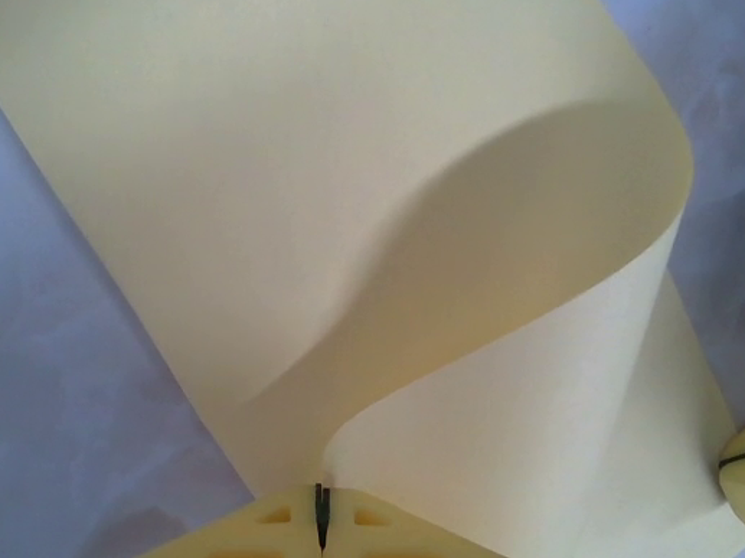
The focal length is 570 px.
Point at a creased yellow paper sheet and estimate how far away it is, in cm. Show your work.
Location: (378, 195)
Edges: (169, 364), (638, 60)
Span in pixels = √((638 − 169)² + (364 − 60)²) = 559 px
Actual span ≈ 11.1 cm
Distance from the camera = focal length × actual span / span in pixels = 570 × 11.1 / 559 = 11.3 cm
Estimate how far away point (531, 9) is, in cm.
10.8
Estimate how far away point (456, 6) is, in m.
0.105
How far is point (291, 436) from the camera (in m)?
0.106
